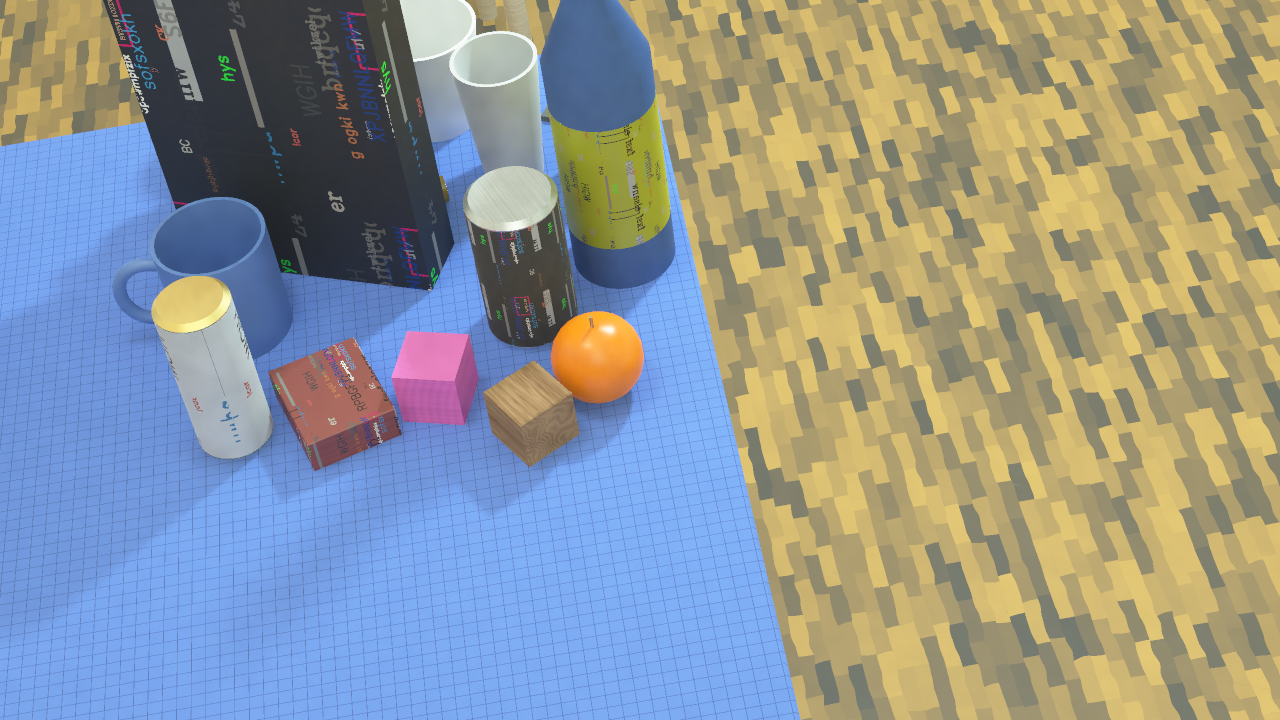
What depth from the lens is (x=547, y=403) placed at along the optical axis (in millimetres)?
1451

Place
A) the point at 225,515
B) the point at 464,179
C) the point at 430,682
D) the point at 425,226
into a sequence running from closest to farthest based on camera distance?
the point at 430,682, the point at 225,515, the point at 425,226, the point at 464,179

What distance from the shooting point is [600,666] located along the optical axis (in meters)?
1.350

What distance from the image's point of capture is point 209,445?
149.3cm

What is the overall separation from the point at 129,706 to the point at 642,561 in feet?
1.109

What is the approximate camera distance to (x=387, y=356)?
155.9cm

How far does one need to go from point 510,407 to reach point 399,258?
0.629 ft

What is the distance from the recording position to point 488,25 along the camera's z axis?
126.02 inches

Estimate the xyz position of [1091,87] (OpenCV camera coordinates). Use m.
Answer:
(0.619, -0.373, 2.963)

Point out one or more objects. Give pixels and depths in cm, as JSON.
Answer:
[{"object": "mug", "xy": [215, 247], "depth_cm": 159.2}, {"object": "block", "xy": [531, 413], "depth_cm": 144.6}]

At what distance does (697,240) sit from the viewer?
2833 mm

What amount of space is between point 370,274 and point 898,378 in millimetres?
1146

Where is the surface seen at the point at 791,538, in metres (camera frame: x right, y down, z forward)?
(0.173, 0.204, 2.472)

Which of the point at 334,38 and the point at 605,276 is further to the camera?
the point at 605,276

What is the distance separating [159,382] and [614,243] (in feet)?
1.130

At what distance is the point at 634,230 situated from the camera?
60.77 inches

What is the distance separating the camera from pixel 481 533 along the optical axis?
1435 mm
